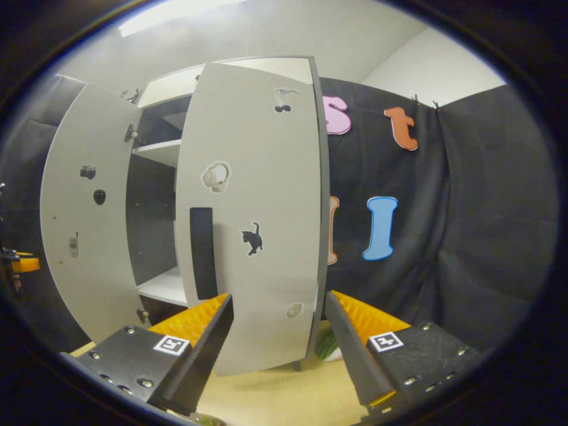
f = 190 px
**Question:** What is the distance between the spot at pixel (287,209) and the spot at pixel (290,272), measured point to point in centimetres?
**Answer:** 14.1 centimeters.

**Question:** Estimate depth: the spot at pixel (287,209). (Unit: centimetres)
**Answer:** 35.2 centimeters.

**Question:** Tell me the distance between the spot at pixel (357,257) and the spot at pixel (362,160). (Unit: centimetres)
**Answer:** 47.2 centimeters.

